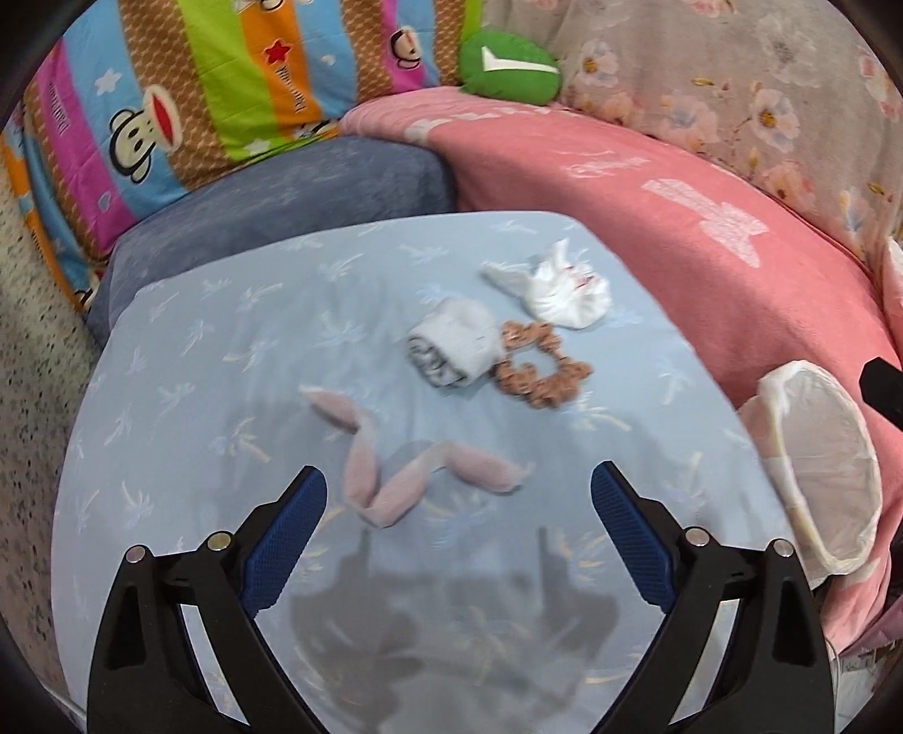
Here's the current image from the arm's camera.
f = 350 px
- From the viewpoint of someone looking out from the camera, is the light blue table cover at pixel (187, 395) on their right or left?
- Left.
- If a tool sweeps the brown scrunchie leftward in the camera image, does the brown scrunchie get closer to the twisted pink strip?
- Yes.
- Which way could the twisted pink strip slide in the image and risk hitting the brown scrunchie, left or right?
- Right.
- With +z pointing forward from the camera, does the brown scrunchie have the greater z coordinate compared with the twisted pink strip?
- Yes.
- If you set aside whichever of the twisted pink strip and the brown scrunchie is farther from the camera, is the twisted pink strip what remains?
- Yes.
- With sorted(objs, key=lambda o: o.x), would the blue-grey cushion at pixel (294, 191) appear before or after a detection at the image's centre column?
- Before.
